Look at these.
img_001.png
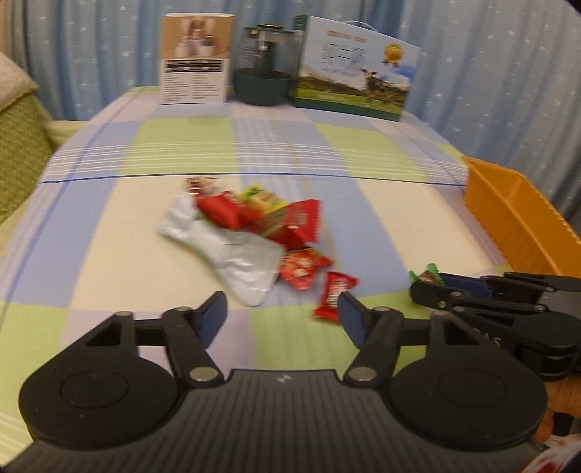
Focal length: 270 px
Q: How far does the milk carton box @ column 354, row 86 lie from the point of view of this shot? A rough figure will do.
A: roughly 0.52 m
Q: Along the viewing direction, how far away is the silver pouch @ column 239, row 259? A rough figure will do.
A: roughly 0.20 m
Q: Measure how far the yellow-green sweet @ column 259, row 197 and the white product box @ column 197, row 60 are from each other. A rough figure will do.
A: roughly 0.35 m
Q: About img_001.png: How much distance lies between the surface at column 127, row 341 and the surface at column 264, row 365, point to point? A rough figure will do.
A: roughly 0.11 m
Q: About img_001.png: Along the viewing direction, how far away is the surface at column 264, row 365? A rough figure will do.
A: roughly 0.16 m
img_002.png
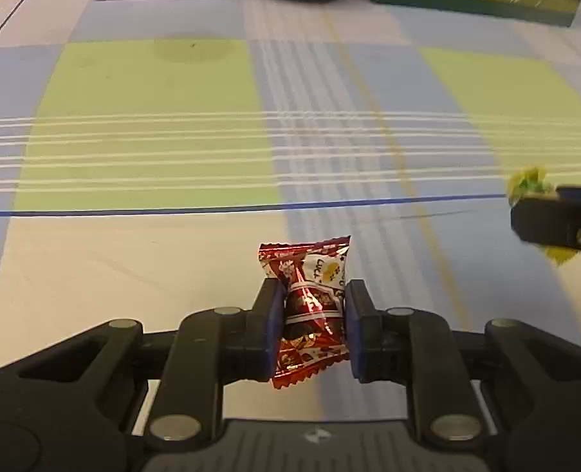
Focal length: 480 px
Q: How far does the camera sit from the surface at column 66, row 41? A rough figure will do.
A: roughly 0.34 m
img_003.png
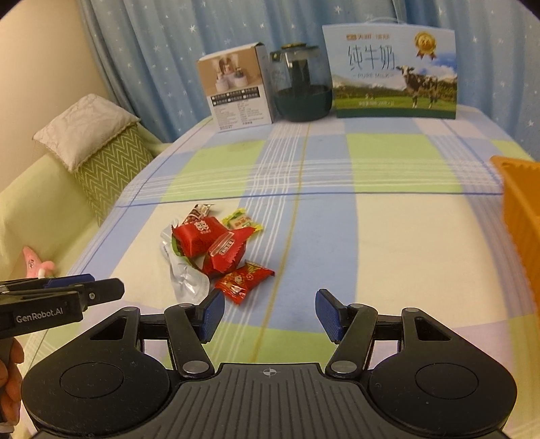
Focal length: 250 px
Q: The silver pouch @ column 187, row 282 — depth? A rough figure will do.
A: roughly 0.24 m
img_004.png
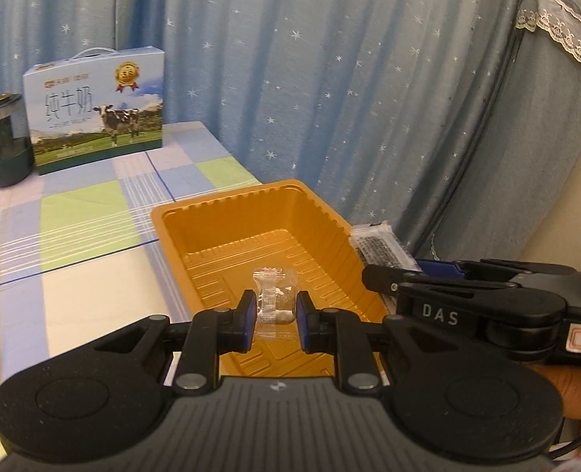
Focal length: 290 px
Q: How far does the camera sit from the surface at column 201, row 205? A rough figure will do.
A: roughly 0.34 m
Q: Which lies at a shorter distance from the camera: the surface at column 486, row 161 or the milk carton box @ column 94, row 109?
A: the milk carton box @ column 94, row 109
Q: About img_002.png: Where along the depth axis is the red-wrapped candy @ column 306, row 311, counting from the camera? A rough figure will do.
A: roughly 0.15 m
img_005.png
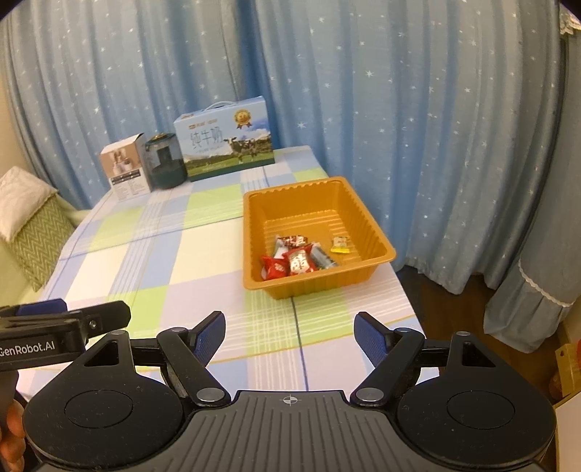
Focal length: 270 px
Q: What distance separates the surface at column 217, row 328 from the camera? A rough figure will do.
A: roughly 0.11 m
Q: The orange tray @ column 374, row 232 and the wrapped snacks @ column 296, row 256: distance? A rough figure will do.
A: roughly 0.13 m
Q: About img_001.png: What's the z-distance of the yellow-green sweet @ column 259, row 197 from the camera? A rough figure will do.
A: roughly 0.27 m
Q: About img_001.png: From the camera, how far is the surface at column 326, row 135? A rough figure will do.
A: roughly 0.44 m
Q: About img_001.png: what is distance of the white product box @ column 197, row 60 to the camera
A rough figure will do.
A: roughly 0.42 m
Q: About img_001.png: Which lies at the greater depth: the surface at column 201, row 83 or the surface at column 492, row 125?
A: the surface at column 492, row 125
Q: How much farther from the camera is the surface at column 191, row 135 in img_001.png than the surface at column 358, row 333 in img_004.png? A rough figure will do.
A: 0.28 m
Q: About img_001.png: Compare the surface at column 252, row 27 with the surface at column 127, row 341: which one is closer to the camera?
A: the surface at column 127, row 341
